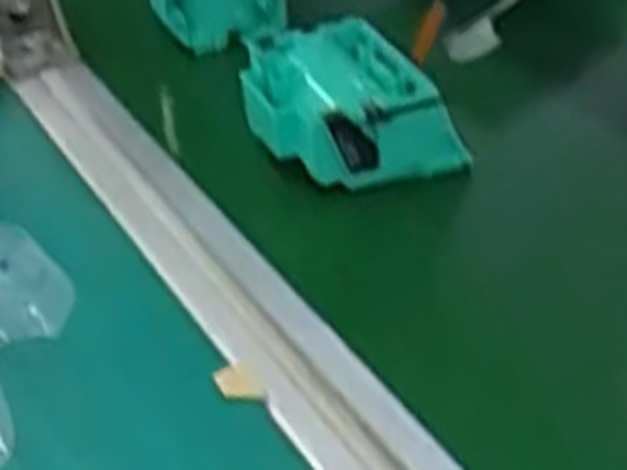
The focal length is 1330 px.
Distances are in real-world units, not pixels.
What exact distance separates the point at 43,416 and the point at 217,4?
0.30 m

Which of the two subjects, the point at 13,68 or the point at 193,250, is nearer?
the point at 193,250

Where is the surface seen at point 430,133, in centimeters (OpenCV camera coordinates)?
(4.6, -4.1, 53.2)

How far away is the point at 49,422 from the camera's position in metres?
0.40

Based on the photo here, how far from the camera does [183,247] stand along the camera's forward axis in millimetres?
488

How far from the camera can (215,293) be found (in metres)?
0.47

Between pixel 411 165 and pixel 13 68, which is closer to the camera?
pixel 411 165

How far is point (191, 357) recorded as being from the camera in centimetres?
42.5

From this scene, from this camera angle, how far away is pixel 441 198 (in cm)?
53.8

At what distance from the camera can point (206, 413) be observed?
1.377ft

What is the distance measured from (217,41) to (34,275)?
10.59 inches

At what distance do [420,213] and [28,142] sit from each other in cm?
16.2

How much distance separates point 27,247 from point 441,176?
193 mm

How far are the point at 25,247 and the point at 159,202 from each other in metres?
0.12

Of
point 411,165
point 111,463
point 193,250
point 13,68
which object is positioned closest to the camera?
point 111,463

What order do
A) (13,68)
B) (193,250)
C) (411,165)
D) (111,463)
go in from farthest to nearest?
1. (13,68)
2. (411,165)
3. (193,250)
4. (111,463)

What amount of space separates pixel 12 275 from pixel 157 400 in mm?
61

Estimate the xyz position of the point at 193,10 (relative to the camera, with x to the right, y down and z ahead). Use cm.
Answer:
(-5.9, -11.0, 64.4)

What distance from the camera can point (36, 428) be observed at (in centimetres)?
40.2

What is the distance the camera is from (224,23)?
65.3 cm

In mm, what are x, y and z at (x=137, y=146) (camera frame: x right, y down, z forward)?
(-73, -37, 548)

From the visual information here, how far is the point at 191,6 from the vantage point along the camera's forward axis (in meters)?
0.64
